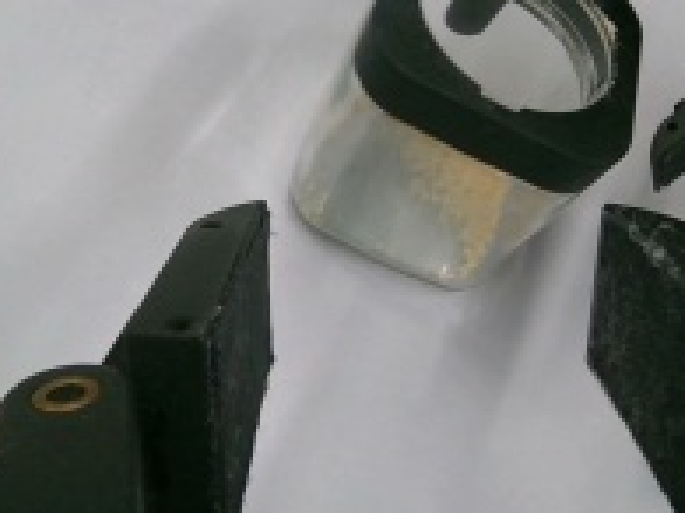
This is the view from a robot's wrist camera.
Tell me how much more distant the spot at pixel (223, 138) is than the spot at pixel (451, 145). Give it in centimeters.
Approximately 6.2 centimeters
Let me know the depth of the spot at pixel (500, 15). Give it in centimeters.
Approximately 21.6 centimeters
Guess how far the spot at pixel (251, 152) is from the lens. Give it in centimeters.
Approximately 25.3 centimeters
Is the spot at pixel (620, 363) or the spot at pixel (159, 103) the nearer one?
The spot at pixel (620, 363)
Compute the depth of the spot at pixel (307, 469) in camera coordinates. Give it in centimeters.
Approximately 21.3 centimeters
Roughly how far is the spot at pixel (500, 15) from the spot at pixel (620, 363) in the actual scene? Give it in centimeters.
Approximately 14.2 centimeters
